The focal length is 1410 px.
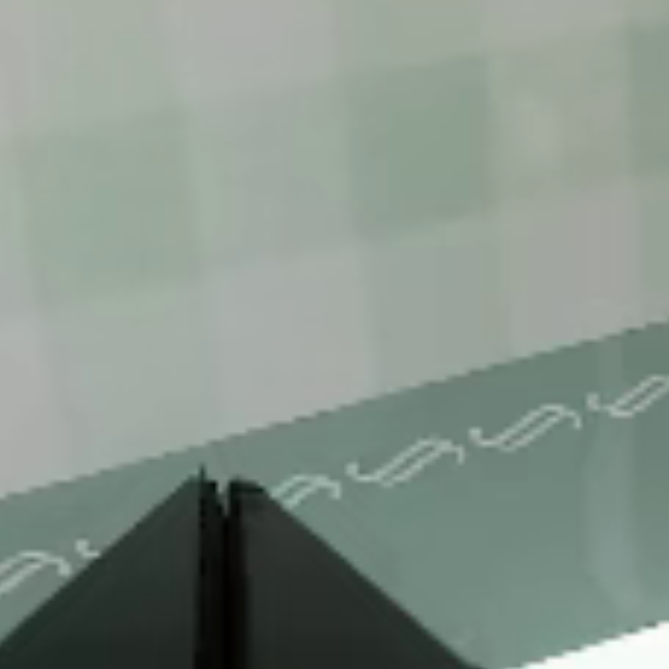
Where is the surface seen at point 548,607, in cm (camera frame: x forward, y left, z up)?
(38.5, -5.7, -7.4)

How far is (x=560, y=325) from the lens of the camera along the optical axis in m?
0.369

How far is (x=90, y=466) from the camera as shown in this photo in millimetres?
324

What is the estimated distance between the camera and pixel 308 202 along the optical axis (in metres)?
0.333

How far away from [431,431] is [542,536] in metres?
0.047

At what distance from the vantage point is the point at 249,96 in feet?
1.057

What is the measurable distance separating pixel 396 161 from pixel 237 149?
0.134 feet

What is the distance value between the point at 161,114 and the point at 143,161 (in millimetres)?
11

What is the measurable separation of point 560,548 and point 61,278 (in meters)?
0.157

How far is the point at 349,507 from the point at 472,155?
9.3cm

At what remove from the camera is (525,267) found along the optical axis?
1.186 feet

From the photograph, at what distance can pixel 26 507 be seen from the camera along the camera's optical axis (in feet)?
1.047

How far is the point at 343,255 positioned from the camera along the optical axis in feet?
1.114

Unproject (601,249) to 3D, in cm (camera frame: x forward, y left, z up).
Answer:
(37.0, -6.9, 2.2)

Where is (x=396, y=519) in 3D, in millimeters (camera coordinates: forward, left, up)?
(360, -16, -47)

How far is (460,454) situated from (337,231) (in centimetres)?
6.9

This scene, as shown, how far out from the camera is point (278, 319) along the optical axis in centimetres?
33.6

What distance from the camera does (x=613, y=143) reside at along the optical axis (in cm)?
36.5
